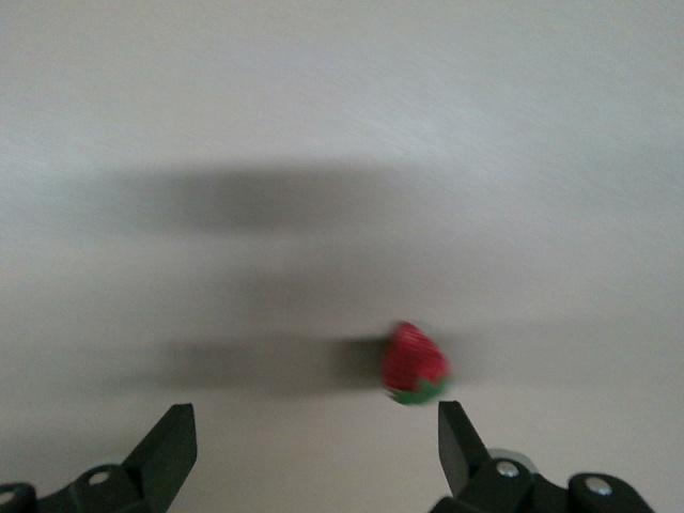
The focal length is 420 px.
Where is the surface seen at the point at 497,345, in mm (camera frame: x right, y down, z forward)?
(77, 44, 207)

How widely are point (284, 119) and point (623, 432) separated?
0.768 ft

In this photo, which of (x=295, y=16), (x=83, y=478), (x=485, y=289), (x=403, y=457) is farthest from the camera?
(x=403, y=457)

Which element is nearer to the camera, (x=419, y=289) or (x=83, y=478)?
(x=83, y=478)

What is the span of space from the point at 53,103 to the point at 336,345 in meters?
0.173

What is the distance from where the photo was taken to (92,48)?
0.180m

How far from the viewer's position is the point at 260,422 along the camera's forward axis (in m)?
0.218

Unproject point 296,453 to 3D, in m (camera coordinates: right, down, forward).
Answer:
(-0.026, 0.105, 0.221)

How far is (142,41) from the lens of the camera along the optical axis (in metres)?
0.179

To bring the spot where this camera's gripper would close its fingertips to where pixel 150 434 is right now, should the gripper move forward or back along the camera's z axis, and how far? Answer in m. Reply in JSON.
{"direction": "back", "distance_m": 0.039}

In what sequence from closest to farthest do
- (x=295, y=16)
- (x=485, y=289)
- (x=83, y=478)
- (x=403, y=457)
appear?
(x=83, y=478), (x=295, y=16), (x=485, y=289), (x=403, y=457)

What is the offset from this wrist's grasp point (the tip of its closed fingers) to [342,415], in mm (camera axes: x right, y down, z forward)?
(10, 23, 53)

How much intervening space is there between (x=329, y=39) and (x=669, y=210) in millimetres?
174

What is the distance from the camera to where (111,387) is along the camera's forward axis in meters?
0.215

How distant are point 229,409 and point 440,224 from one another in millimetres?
144

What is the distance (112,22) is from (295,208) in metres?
0.112

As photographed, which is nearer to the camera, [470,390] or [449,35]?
[449,35]

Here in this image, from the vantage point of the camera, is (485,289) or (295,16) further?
(485,289)

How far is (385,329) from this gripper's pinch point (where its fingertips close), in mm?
58

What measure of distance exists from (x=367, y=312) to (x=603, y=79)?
0.487ft

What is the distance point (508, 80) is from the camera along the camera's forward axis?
0.589ft

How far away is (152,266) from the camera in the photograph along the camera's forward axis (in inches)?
7.91

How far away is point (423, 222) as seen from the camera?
195mm

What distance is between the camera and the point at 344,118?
18.5 centimetres

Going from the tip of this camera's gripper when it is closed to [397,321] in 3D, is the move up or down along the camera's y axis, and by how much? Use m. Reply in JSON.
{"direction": "up", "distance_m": 0.029}

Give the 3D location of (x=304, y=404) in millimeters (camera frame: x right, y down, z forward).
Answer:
(-21, 76, 216)

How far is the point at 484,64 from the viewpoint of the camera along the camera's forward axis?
7.02 inches
